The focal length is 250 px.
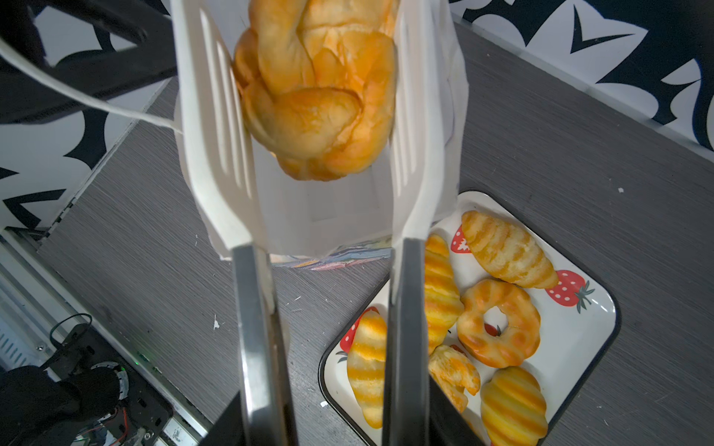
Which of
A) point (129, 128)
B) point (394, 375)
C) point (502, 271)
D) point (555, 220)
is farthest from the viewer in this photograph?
point (129, 128)

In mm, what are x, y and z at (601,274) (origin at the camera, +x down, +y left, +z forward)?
(65, -368, 352)

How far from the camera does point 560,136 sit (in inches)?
15.25

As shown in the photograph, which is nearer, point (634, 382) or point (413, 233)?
point (413, 233)

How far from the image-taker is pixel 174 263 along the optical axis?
398 mm

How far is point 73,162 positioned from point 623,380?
92.1 centimetres

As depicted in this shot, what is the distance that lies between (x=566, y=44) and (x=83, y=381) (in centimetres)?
82.9

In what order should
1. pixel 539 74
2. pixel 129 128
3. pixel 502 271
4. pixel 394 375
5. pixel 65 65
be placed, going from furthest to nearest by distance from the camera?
pixel 129 128, pixel 539 74, pixel 502 271, pixel 65 65, pixel 394 375

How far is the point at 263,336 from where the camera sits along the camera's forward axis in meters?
0.064

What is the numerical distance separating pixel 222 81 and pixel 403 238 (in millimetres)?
74

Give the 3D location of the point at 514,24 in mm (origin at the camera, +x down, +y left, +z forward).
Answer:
(-314, -290, 416)

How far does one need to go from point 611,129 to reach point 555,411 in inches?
15.42

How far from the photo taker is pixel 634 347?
1.101 ft

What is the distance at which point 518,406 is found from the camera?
296 mm

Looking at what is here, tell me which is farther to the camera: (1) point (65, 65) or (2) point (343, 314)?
(2) point (343, 314)

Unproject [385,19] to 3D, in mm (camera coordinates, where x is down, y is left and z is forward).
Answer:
(-72, -17, 93)

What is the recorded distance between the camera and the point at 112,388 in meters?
0.344

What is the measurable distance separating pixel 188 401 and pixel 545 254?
0.553 meters

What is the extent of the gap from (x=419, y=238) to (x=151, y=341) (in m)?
0.467

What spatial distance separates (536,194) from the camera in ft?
1.233

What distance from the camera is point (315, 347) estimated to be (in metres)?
0.363

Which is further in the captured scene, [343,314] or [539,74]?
[539,74]

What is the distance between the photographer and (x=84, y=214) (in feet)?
1.388
